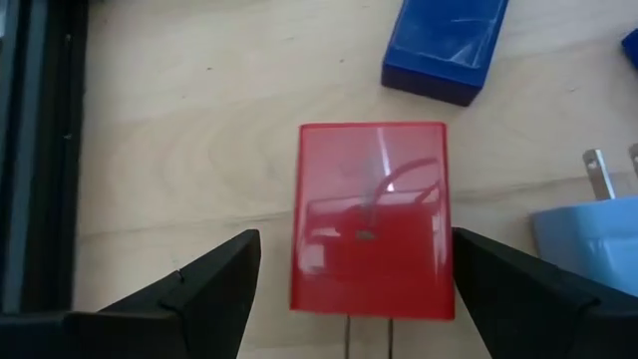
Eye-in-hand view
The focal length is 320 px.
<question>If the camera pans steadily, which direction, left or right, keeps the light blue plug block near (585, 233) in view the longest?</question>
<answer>right</answer>
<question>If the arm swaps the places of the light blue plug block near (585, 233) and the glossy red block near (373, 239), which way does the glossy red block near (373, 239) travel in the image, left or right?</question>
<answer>right</answer>
